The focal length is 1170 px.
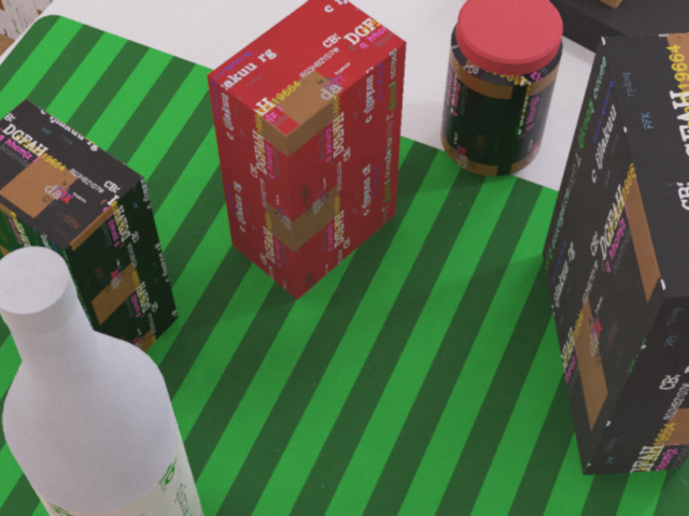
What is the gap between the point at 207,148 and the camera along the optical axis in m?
0.857

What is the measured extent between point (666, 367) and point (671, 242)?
0.078m

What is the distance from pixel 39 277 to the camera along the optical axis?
446 mm

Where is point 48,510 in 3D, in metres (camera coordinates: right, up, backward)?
(-0.146, -0.125, -0.577)

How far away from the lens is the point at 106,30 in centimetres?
92.1

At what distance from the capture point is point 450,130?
2.701 ft

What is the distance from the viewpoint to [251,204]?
0.738 metres

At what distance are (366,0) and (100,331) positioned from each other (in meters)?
0.384

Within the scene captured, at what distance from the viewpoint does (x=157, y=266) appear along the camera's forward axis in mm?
716

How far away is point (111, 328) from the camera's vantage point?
2.329 feet

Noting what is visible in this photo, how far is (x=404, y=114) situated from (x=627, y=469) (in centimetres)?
31.5

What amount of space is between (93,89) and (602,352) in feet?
1.465

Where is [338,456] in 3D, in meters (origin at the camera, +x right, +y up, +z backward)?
(-0.004, -0.124, -0.728)

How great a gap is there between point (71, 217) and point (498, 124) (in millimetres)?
304

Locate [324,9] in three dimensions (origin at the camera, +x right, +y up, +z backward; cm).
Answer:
(-1.2, 14.7, -68.8)

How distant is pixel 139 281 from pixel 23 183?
0.327ft

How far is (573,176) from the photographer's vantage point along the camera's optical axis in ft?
2.307

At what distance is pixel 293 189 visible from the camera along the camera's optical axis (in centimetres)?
68.2
